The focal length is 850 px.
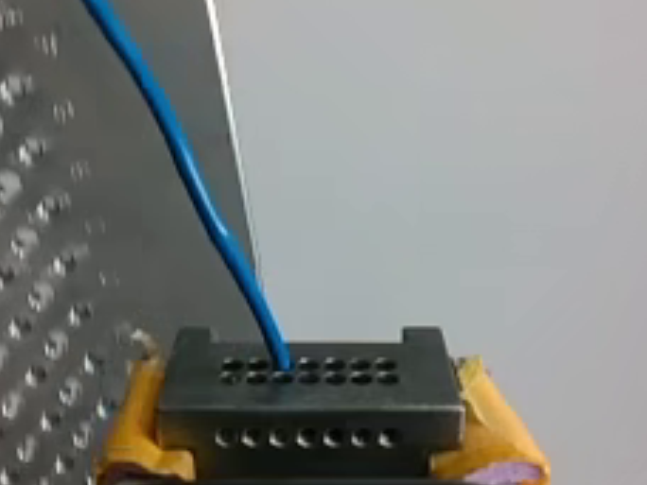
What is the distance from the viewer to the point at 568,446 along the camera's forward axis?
4.030ft

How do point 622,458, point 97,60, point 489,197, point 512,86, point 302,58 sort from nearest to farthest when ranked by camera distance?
point 97,60, point 302,58, point 512,86, point 489,197, point 622,458

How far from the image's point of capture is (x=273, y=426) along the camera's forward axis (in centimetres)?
12.2

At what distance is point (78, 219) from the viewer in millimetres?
275

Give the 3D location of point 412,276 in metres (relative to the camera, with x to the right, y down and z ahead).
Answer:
(0.108, 0.041, 1.039)

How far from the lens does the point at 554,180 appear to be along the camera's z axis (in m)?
1.034

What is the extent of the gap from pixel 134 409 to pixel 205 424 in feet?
0.044

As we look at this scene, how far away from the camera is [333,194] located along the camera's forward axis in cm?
96.5

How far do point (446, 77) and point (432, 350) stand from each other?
0.825 m

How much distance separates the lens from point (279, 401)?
123 millimetres

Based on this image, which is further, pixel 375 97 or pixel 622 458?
pixel 622 458

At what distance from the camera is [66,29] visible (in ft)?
0.826

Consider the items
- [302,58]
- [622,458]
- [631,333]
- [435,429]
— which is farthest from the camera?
[622,458]

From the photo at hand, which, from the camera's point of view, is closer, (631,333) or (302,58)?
(302,58)

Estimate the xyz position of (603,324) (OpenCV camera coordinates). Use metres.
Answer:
(0.371, 0.110, 1.150)

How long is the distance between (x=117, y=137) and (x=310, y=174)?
68.3 cm

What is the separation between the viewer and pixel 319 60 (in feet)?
2.886

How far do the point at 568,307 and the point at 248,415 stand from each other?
105.7 centimetres

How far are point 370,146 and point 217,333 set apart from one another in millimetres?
664

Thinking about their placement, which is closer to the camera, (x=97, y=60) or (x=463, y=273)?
(x=97, y=60)

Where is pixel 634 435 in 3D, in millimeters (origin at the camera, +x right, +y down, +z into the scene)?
(450, 280, 1251)

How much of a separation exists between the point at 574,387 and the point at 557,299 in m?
0.150

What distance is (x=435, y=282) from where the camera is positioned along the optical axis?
1.053 m
